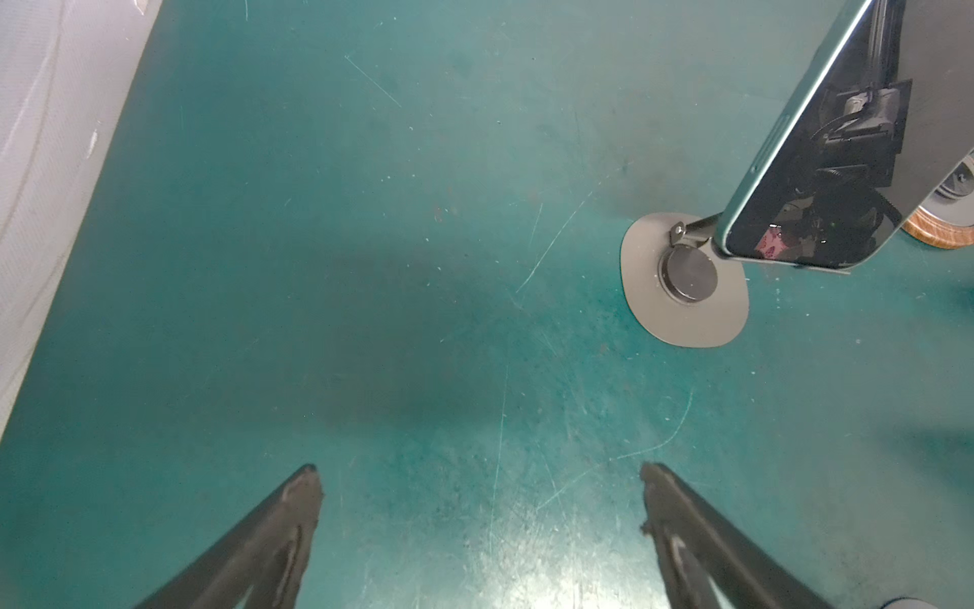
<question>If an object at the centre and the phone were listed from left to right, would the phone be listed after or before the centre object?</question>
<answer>after</answer>
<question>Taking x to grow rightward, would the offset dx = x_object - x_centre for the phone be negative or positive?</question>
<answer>positive</answer>
